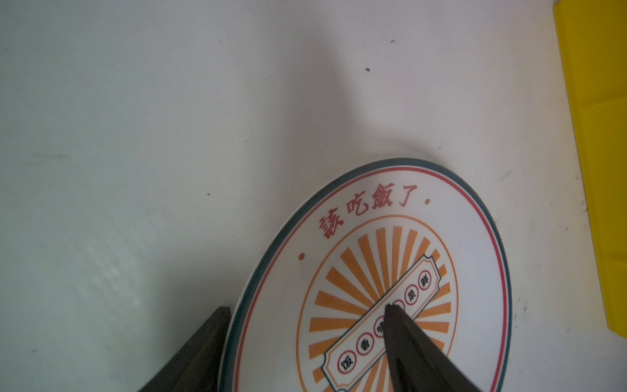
distance from camera to the spot at [534, 89]?
Answer: 182 mm.
How much distance separates the camera from the spot at [419, 202]?
Answer: 116 mm.
Given the spot at [423, 129] and the spot at [218, 53], return the one farther from the camera.
Answer: The spot at [423, 129].
What's the z-distance of the spot at [499, 264] from the camera?
Answer: 146 mm.
